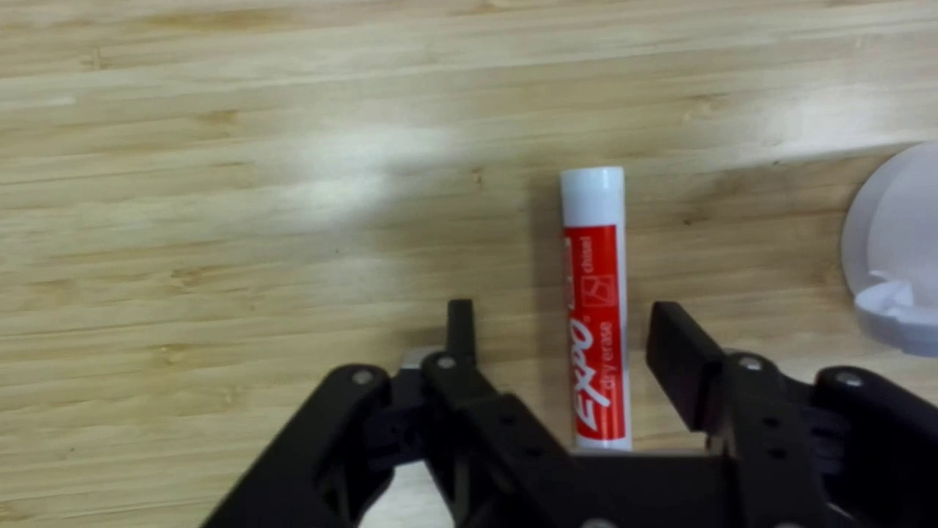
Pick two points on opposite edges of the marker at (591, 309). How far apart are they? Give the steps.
True size ≈ 1.6 cm
Opposite edges: (568, 310), (625, 308)
Apparent size = √((625 − 568)² + (310 − 308)²) = 57 px
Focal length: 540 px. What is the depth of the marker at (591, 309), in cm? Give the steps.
Distance from the camera = focal length × true size ÷ apparent size = 540 × 1.6 ÷ 57 = 15.2 cm
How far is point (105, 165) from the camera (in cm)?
15.6
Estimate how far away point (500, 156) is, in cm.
16.0
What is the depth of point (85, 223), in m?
0.158
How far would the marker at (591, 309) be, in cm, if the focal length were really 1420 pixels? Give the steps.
Distance from the camera = focal length × true size ÷ apparent size = 1420 × 1.6 ÷ 57 = 39.9 cm
